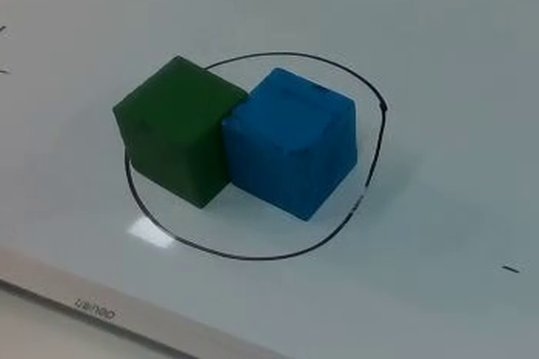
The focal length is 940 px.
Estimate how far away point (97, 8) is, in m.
0.607
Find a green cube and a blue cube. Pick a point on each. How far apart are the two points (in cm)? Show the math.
Green cube: at (170, 120), depth ≈ 46.7 cm
Blue cube: at (288, 139), depth ≈ 45.5 cm
Offset in the image plane ≈ 6.1 cm
Depth offset = 46.7 - 45.5 = 1.2 cm
Straight-line distance = sqrt(offset in the image plane^2 + depth offset^2) = sqrt(6.1^2 + 1.2^2) = 6.2 cm
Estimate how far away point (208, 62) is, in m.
0.570
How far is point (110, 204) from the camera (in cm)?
49.9
